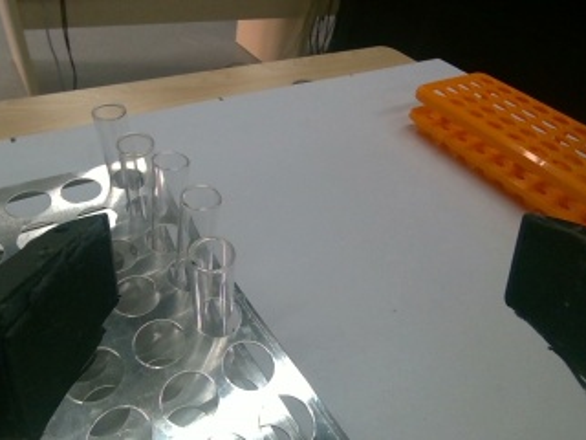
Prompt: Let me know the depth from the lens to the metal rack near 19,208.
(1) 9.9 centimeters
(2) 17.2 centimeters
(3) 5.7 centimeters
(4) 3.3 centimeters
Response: 2

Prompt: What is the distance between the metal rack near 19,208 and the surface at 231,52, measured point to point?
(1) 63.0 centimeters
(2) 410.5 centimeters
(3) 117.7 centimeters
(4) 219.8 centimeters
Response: 4

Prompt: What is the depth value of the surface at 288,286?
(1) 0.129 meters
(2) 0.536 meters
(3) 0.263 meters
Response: 3

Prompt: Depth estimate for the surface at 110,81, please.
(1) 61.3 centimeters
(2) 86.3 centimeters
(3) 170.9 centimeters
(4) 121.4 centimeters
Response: 3

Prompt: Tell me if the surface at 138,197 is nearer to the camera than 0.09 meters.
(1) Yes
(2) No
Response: 2

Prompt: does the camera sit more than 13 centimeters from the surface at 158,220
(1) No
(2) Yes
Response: 2

